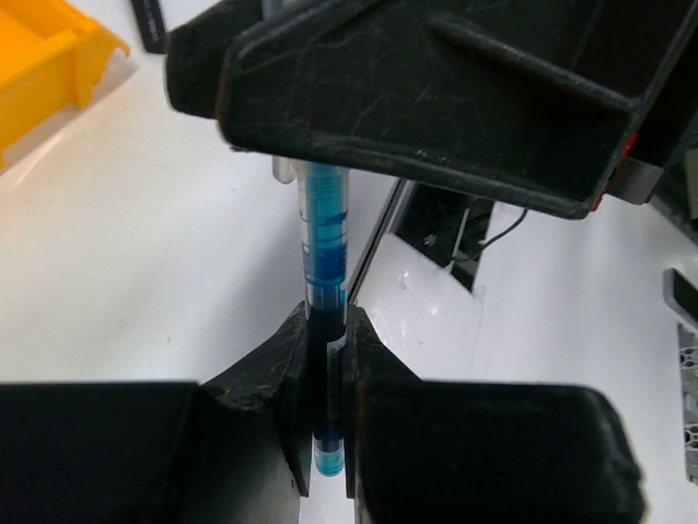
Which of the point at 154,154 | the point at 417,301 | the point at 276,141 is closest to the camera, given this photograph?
the point at 276,141

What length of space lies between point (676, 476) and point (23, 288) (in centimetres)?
72.6

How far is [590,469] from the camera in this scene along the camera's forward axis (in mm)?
30

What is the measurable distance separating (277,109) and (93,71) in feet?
1.21

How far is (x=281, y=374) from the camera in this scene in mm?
84

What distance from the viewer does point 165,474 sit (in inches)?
1.17

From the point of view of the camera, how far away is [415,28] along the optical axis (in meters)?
0.07

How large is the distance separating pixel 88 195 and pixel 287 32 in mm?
336

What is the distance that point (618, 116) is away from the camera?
0.08m

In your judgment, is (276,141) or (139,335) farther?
(139,335)

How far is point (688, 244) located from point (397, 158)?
93.9 cm

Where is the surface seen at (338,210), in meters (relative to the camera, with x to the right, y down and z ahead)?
(-0.002, -0.011, 0.091)

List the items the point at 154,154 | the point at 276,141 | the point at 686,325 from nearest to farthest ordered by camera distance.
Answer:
the point at 276,141, the point at 154,154, the point at 686,325

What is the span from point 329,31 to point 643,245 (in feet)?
2.65

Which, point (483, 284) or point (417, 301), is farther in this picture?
point (483, 284)

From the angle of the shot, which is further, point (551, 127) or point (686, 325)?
point (686, 325)

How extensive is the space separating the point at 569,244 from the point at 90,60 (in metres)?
0.60

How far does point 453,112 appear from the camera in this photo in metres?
0.08

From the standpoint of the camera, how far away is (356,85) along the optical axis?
0.216ft

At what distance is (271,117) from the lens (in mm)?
62

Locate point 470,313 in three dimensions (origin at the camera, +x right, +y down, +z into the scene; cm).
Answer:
(13.3, 5.6, 46.9)

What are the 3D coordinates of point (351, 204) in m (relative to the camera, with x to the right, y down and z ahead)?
(0.003, -0.060, 0.450)

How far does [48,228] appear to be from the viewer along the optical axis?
12.19 inches
